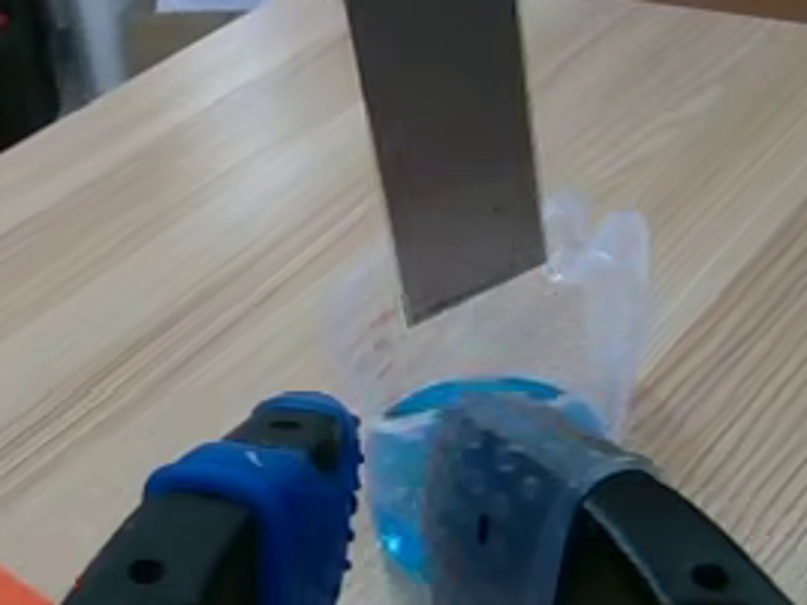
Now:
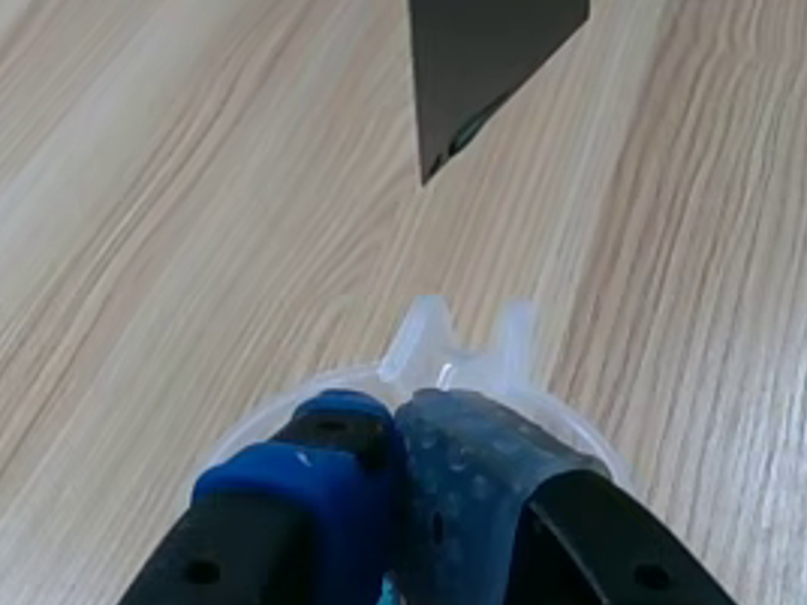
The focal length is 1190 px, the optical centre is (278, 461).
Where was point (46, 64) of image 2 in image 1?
hidden
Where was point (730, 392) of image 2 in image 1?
out of view
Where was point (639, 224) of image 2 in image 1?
out of view
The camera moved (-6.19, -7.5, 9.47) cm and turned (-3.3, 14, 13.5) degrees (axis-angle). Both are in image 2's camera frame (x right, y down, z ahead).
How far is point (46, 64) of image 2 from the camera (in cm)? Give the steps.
Match in image 1: hidden, so can't triangulate
Estimated depth ~ 57.9 cm
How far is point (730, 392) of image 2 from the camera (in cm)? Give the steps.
Match in image 1: out of view, so can't triangulate
Estimated depth ~ 36.7 cm
